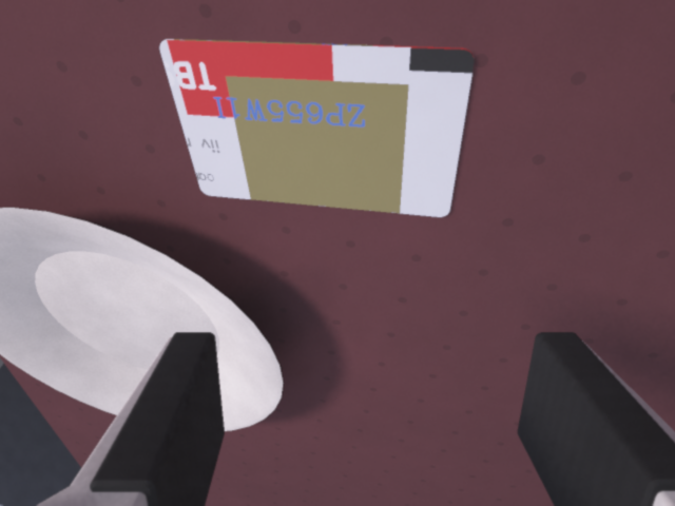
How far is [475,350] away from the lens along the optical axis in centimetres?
20.3

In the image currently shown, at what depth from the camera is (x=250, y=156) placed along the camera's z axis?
0.506 ft

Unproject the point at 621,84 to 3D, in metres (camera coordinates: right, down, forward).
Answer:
(0.070, -0.041, 0.119)

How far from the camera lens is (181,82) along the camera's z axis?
14.0cm

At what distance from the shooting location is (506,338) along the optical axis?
0.636ft

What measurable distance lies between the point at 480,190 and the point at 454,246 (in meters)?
0.025

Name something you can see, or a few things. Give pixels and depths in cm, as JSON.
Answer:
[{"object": "card", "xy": [323, 121], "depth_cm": 14.0}, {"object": "plate", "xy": [93, 308], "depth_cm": 23.2}]

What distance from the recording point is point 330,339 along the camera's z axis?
0.717ft

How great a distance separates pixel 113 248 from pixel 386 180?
0.109 meters

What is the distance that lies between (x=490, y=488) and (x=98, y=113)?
29.2 cm

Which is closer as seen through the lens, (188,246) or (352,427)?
(188,246)

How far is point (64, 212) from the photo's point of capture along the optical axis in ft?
0.632

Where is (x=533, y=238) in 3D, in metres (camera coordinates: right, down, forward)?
(0.063, -0.005, 0.157)

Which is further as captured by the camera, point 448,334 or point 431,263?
point 448,334

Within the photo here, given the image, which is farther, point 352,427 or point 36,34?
point 352,427

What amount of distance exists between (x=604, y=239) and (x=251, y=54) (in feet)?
0.394

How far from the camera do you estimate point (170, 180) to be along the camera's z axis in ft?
0.556

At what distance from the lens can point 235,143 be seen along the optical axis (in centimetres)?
15.2
